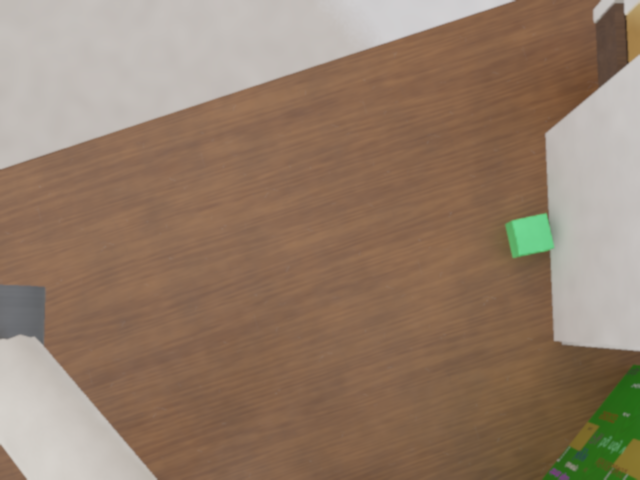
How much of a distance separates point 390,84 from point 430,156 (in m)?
0.08

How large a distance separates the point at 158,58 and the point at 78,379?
111.3 cm

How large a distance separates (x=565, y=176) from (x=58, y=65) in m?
1.31

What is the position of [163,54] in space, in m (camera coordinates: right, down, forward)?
(-0.311, -0.369, 1.939)

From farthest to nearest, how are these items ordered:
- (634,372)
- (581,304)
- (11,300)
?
(634,372) → (581,304) → (11,300)

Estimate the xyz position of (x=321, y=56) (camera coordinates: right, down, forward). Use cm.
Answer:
(0.3, -36.5, 193.9)

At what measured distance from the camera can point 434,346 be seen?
948mm

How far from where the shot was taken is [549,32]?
0.97 meters

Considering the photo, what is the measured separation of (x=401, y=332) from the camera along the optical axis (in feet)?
3.12

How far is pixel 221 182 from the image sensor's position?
96.2 cm

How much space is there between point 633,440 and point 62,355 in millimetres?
531

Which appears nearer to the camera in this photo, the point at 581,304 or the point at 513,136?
the point at 581,304

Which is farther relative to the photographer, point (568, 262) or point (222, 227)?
point (222, 227)

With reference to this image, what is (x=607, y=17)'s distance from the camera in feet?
2.75

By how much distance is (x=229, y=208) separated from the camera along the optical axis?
960mm

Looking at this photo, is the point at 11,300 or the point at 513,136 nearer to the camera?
the point at 11,300

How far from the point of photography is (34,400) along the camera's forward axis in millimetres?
543

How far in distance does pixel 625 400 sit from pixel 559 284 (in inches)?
4.78

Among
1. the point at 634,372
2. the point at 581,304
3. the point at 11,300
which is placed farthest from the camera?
the point at 634,372

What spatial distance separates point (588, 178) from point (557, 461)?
0.29m

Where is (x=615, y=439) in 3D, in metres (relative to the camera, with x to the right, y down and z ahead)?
(0.255, 0.172, 0.840)

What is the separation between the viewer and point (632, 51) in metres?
0.77

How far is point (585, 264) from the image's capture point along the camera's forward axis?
2.731ft
